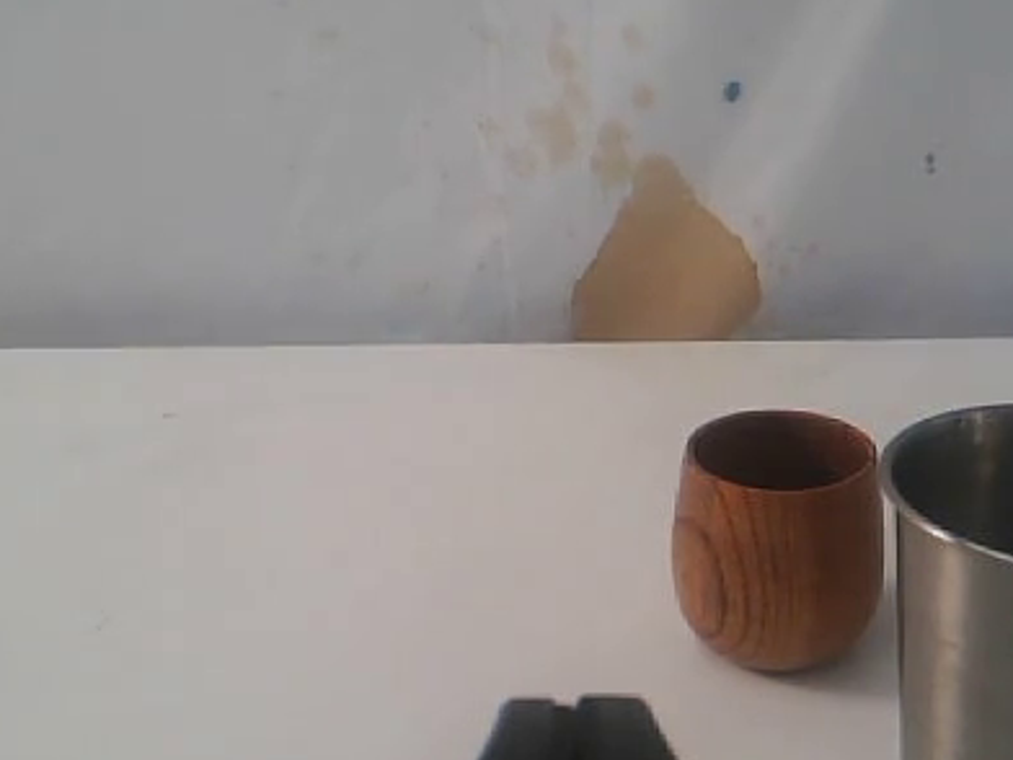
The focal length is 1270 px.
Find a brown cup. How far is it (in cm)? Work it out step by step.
Location: (776, 538)
Edge pixels: (777, 412), (777, 670)
Size in the image = 670 - 412 = 258 px
True size ≈ 9.0 cm
Distance from the camera = focal length · true size / size in the image = 1270 · 9.0 / 258 = 44.3 cm
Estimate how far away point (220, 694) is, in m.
0.445
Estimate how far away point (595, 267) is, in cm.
73.6
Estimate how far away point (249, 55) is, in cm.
69.0
